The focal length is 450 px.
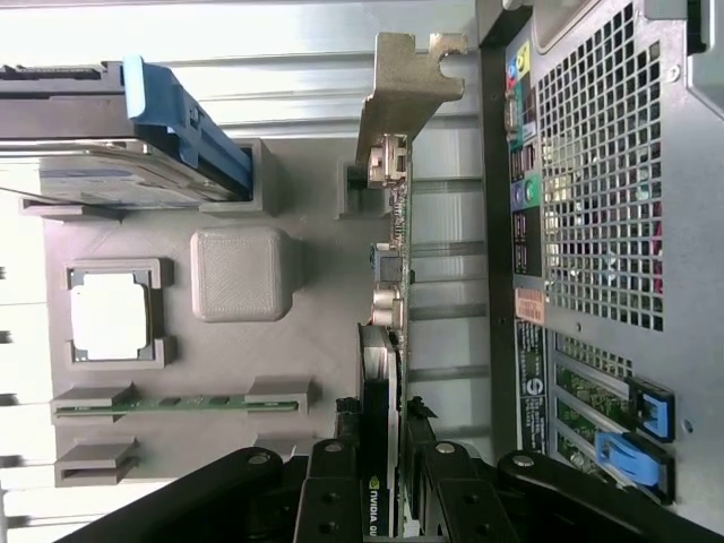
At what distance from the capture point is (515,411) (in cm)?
27.4

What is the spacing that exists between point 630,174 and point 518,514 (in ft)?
0.405

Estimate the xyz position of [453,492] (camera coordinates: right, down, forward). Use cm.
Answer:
(1.8, 4.2, 8.5)

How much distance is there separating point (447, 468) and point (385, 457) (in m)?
0.042

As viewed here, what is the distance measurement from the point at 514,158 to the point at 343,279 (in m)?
0.124

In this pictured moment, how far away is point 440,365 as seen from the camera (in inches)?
11.34

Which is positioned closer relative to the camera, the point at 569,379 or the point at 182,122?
the point at 182,122

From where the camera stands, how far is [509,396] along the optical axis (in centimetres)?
27.3

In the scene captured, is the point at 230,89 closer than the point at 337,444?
No

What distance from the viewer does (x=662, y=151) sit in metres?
0.139

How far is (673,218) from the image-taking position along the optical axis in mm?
135

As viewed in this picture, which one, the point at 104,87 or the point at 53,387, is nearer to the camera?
the point at 104,87

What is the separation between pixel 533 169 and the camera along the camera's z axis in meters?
0.234

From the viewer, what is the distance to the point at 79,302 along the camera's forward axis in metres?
0.255

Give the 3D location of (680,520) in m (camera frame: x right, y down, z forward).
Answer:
(0.056, 0.043, 0.077)

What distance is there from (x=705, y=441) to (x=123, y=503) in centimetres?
31.6

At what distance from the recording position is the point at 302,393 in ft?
0.847

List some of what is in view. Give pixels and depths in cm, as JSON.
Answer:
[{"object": "gpu", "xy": [390, 284], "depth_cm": 15.0}]
